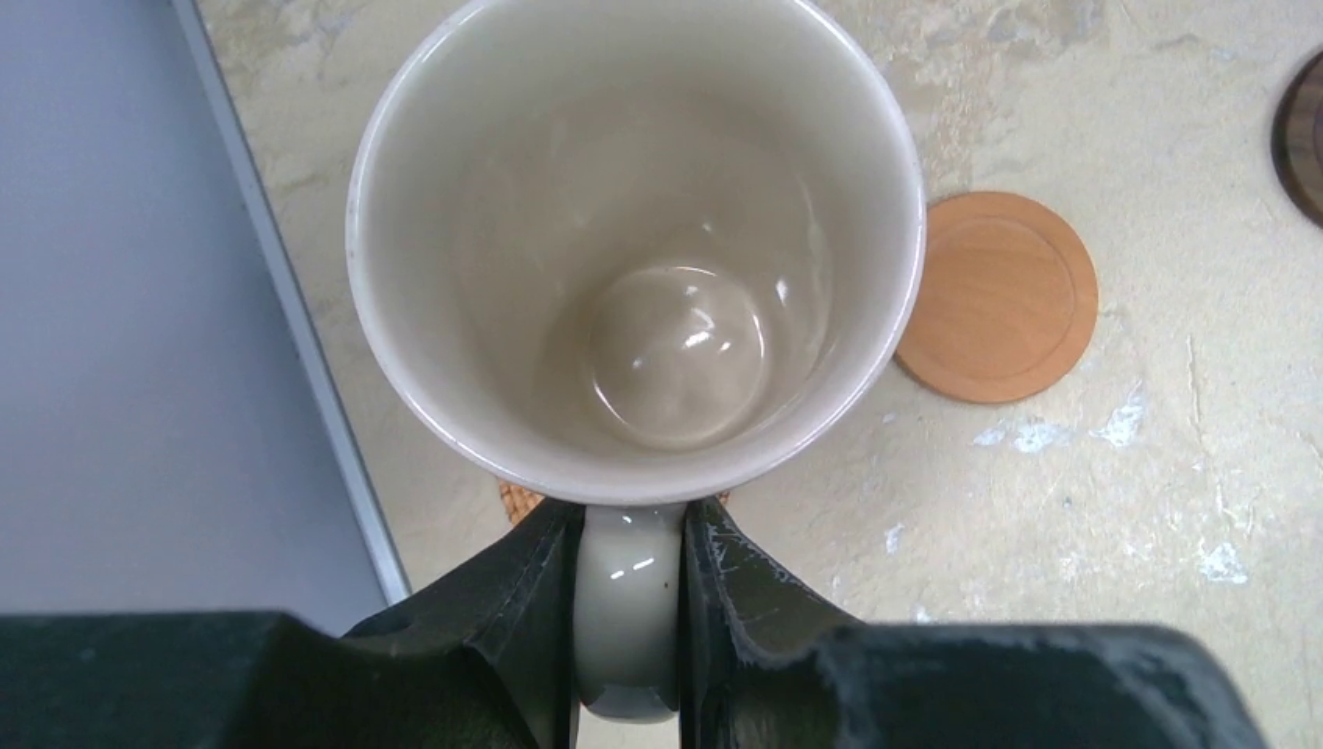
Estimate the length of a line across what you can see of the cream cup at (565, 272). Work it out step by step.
Actual size ≈ 8.7 cm
Opposite edges: (361, 146), (821, 431)
Size in the image = √((821 − 361)² + (431 − 146)²) = 541 px
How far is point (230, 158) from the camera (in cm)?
35.1
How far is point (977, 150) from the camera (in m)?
0.290
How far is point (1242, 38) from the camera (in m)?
0.279
